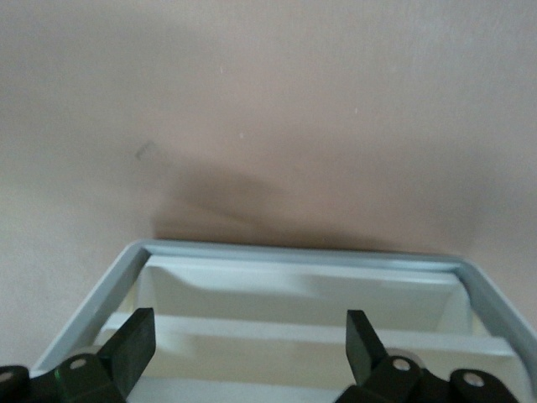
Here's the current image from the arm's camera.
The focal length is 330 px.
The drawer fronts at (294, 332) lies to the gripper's right.
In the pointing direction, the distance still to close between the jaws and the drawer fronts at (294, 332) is 0.031 m.
